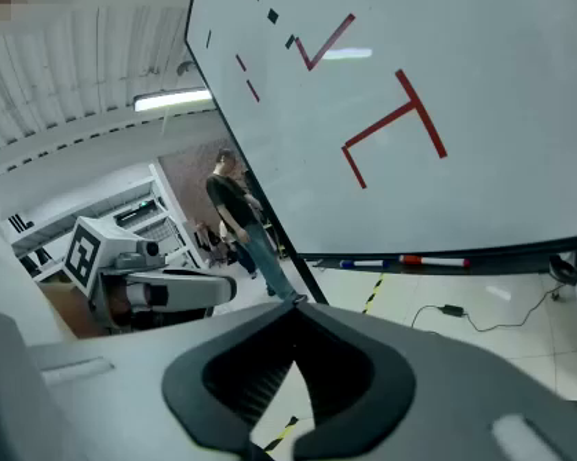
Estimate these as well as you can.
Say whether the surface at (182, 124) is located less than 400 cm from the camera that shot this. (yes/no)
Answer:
Yes.
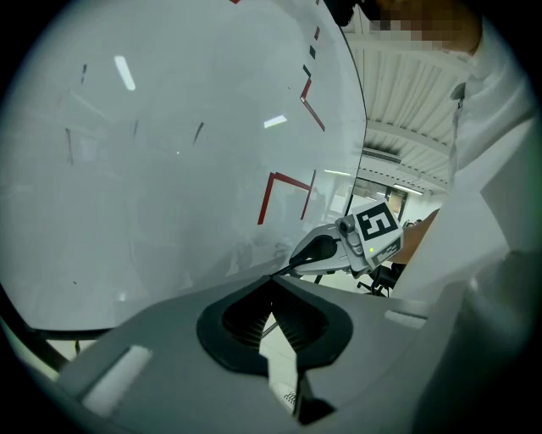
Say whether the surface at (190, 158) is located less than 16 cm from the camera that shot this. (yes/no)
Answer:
Yes.
